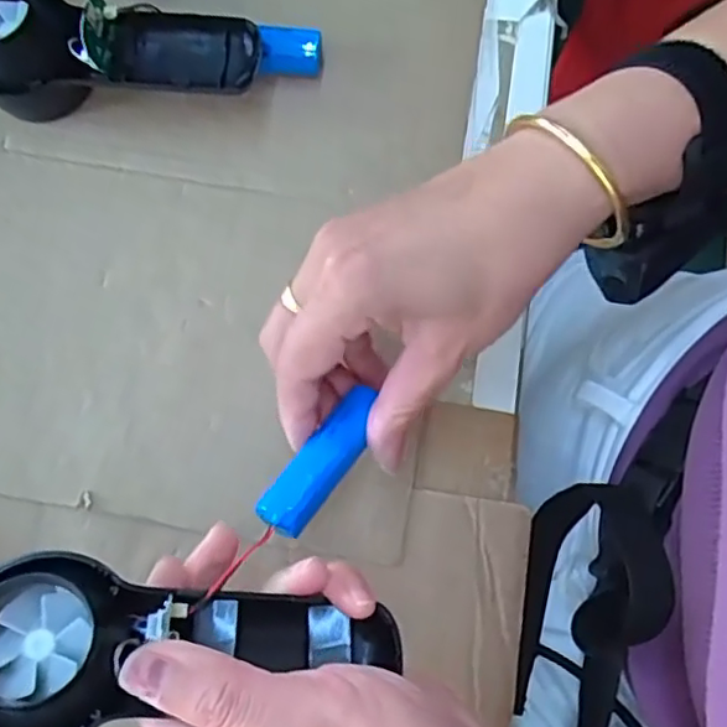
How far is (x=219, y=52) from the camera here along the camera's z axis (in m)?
0.36

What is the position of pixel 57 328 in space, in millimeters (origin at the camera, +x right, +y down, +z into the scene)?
(-156, -18, 357)

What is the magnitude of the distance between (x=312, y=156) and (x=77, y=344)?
15.7cm

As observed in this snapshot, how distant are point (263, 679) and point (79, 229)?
0.823 feet

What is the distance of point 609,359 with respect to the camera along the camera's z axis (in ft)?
1.34

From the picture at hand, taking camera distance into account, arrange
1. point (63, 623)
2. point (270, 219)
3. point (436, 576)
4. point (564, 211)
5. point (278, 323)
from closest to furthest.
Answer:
point (63, 623) → point (564, 211) → point (278, 323) → point (436, 576) → point (270, 219)

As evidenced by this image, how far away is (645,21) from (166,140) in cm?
63.9

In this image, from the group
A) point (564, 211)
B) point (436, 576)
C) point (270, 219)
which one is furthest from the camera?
point (270, 219)

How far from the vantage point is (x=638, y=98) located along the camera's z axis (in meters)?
0.26

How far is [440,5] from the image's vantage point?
0.40 m

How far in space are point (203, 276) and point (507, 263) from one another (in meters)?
0.17

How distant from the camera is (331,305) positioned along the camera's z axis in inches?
10.21

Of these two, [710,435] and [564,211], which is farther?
[710,435]

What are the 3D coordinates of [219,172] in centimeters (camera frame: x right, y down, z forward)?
(-7.6, -10.1, 37.4)

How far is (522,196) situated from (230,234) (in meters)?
0.17

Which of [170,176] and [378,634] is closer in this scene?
[378,634]

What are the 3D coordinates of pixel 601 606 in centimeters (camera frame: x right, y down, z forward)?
(10.9, 11.2, 33.0)

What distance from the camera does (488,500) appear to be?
13.52 inches

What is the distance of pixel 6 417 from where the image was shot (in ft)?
1.12

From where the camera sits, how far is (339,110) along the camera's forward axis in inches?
15.17

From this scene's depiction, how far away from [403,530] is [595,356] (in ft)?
0.53

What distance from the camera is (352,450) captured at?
0.29 meters

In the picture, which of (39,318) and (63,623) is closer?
(63,623)
